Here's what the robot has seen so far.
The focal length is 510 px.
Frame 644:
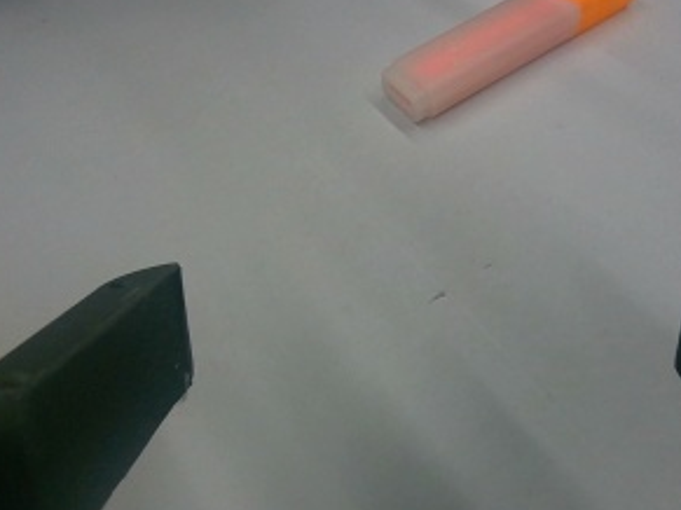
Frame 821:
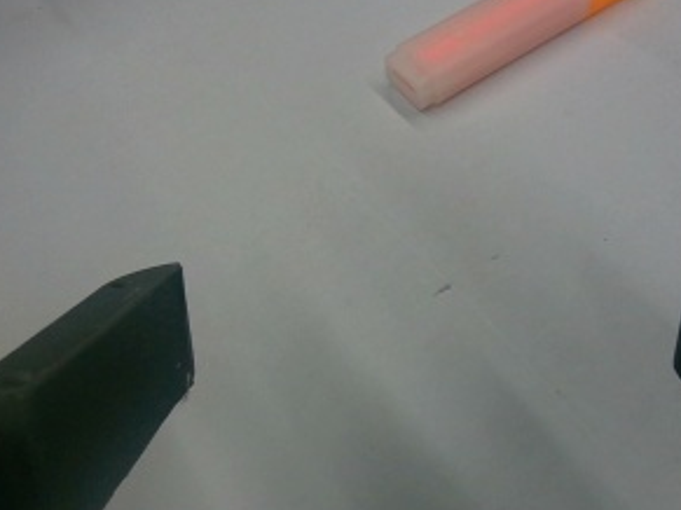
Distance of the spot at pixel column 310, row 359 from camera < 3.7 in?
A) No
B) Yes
A
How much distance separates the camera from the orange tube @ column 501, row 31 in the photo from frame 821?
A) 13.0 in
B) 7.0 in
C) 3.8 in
B
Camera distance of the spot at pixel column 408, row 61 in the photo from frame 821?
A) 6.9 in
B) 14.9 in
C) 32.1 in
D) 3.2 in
A
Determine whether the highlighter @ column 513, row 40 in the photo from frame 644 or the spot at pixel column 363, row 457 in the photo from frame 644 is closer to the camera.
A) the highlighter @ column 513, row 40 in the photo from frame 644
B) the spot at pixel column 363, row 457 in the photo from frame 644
B
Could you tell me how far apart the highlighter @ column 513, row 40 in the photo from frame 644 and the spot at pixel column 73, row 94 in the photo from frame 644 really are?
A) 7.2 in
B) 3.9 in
A
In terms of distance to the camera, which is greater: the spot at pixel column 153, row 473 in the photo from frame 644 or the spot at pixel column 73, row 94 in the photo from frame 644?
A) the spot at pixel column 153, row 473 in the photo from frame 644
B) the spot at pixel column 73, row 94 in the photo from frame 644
B
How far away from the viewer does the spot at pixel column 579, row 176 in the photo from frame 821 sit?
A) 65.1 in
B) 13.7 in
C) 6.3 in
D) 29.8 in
C
